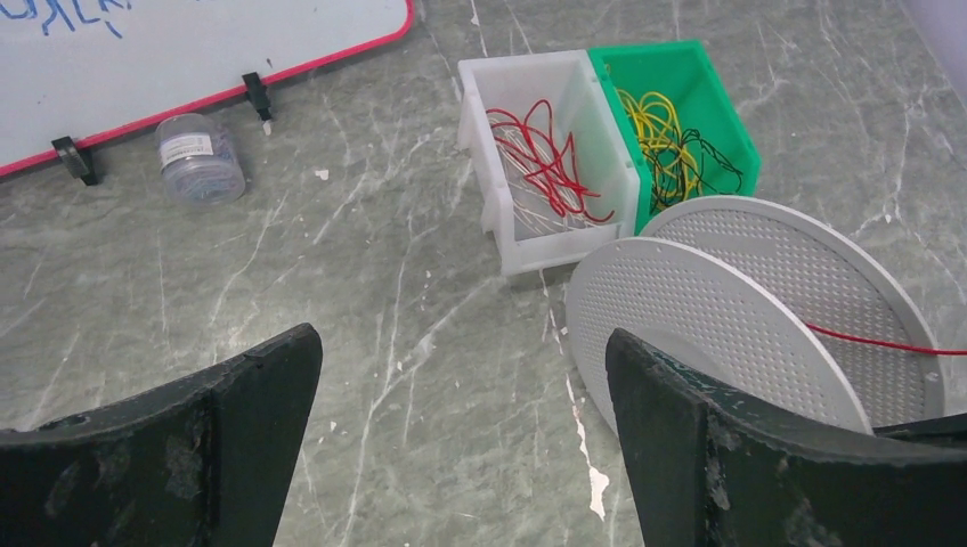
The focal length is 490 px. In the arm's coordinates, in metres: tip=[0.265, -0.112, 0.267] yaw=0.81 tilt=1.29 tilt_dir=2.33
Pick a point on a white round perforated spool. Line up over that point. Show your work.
White round perforated spool: at (811, 267)
Going straight down, the gripper lands at: (421, 426)
Error right in the picture ≈ 0.185 m
Error up in the picture ≈ 0.061 m
Picture right, in the arm's axes = (cos(yaw), sin(yaw)) = (cos(0.81), sin(0.81)) = (0.689, 0.724)
Picture up, in the arm's axes = (-sin(yaw), cos(yaw)) = (-0.724, 0.689)
Move = error right · picture right + error up · picture up = 0.185 · (0.689, 0.724) + 0.061 · (-0.724, 0.689) = (0.083, 0.176) m
Goal = tip + move = (0.265, -0.112) + (0.083, 0.176) = (0.348, 0.064) m
Distance to move = √(0.083² + 0.176²) = 0.195 m
Lined up before moving (within 0.02 m)? 0.195 ≥ 0.02, so no
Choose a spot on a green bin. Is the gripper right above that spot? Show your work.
Green bin: at (669, 68)
Going straight down, the gripper lands at: (421, 426)
Error right in the picture ≈ 0.222 m
Error up in the picture ≈ 0.338 m
Picture right, in the arm's axes = (cos(yaw), sin(yaw)) = (cos(0.81), sin(0.81)) = (0.689, 0.724)
Picture up, in the arm's axes = (-sin(yaw), cos(yaw)) = (-0.724, 0.689)
Move = error right · picture right + error up · picture up = 0.222 · (0.689, 0.724) + 0.338 · (-0.724, 0.689) = (-0.092, 0.394) m
Goal = tip + move = (0.265, -0.112) + (-0.092, 0.394) = (0.173, 0.282) m
Distance to move = √((-0.092)² + 0.394²) = 0.405 m
Lined up (within 0.02 m)? 0.405 ≥ 0.02, so no
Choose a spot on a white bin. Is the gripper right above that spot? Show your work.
White bin: at (509, 82)
Going straight down, the gripper lands at: (421, 426)
Error right in the picture ≈ 0.058 m
Error up in the picture ≈ 0.290 m
Picture right, in the arm's axes = (cos(yaw), sin(yaw)) = (cos(0.81), sin(0.81)) = (0.689, 0.724)
Picture up, in the arm's axes = (-sin(yaw), cos(yaw)) = (-0.724, 0.689)
Move = error right · picture right + error up · picture up = 0.058 · (0.689, 0.724) + 0.290 · (-0.724, 0.689) = (-0.170, 0.242) m
Goal = tip + move = (0.265, -0.112) + (-0.170, 0.242) = (0.095, 0.130) m
Distance to move = √((-0.170)² + 0.242²) = 0.296 m
Lined up (within 0.02 m)? 0.296 ≥ 0.02, so no
